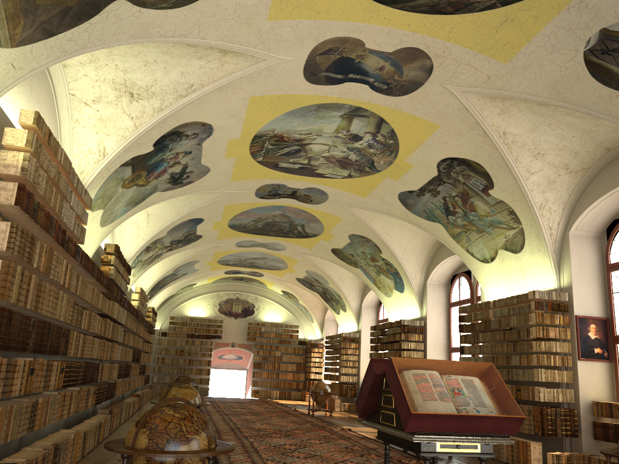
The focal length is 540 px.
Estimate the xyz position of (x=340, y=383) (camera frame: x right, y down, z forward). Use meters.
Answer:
(1.61, 7.42, 28.26)

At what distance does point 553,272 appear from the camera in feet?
41.9

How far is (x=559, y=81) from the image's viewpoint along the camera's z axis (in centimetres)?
927

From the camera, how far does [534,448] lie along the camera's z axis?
11.3 m

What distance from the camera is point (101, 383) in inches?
589

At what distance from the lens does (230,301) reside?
36.1 meters

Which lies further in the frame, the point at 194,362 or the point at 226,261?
the point at 194,362

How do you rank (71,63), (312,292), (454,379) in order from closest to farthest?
(454,379) → (71,63) → (312,292)

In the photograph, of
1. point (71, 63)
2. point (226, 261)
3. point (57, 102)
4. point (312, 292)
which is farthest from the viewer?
point (312, 292)

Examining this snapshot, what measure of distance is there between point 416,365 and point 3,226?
506 centimetres

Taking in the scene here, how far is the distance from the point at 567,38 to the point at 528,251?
6.18m

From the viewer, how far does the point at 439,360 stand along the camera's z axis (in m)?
6.04

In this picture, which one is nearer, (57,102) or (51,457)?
(51,457)

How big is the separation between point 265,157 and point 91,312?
598 centimetres

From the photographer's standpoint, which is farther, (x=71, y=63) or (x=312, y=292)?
(x=312, y=292)

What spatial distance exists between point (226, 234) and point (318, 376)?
49.1 ft

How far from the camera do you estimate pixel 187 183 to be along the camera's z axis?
1490cm

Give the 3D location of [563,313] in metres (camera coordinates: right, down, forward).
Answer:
(5.92, 1.66, 12.52)

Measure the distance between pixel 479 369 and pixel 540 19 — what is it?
5614mm

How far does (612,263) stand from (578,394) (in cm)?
308

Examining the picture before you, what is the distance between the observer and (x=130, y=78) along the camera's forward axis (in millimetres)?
9635

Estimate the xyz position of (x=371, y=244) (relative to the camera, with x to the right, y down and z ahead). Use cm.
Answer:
(234, 6, 2027)

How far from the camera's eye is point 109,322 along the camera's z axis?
14.4 m
